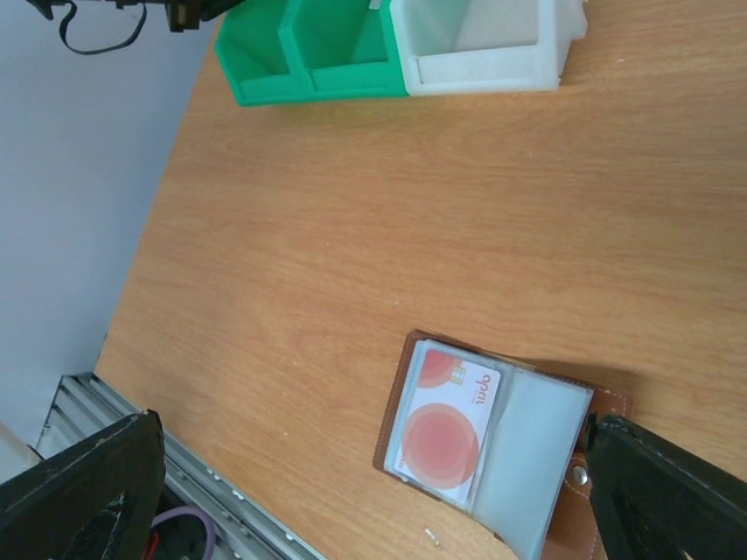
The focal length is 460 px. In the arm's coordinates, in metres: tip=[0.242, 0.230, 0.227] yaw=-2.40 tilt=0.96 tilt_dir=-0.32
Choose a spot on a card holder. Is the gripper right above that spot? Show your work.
Card holder: pixel (491, 498)
Spot straight below the gripper: (577, 440)
Offset right in the picture ~ -0.056 m
Offset up in the picture ~ -0.033 m
Picture right, in the arm's axes = (cos(yaw), sin(yaw)) = (cos(-2.40), sin(-2.40)) = (-0.737, -0.675)
Picture up, in the arm's axes = (-sin(yaw), cos(yaw)) = (0.675, -0.737)
Move = offset right * picture right + offset up * picture up = -0.056 * (-0.737, -0.675) + (-0.033) * (0.675, -0.737) = (0.019, 0.062) m
New position = tip + move = (0.242, 0.230) + (0.019, 0.062) = (0.261, 0.292) m
Distance to move = sqrt(0.019**2 + 0.062**2) = 0.065 m
Lined up (within 0.02 m)? 0.065 >= 0.02, so no
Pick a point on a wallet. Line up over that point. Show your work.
Wallet: pixel (483, 431)
Spot straight below the gripper: (577, 440)
Offset right in the picture ~ -0.060 m
Offset up in the picture ~ 0.006 m
Picture right, in the arm's axes = (cos(yaw), sin(yaw)) = (cos(-2.40), sin(-2.40)) = (-0.737, -0.675)
Picture up, in the arm's axes = (-sin(yaw), cos(yaw)) = (0.675, -0.737)
Move = offset right * picture right + offset up * picture up = -0.060 * (-0.737, -0.675) + 0.006 * (0.675, -0.737) = (0.048, 0.036) m
New position = tip + move = (0.242, 0.230) + (0.048, 0.036) = (0.290, 0.266) m
Distance to move = sqrt(0.048**2 + 0.036**2) = 0.060 m
Already lined up (within 0.02 m)? 0.060 >= 0.02, so no
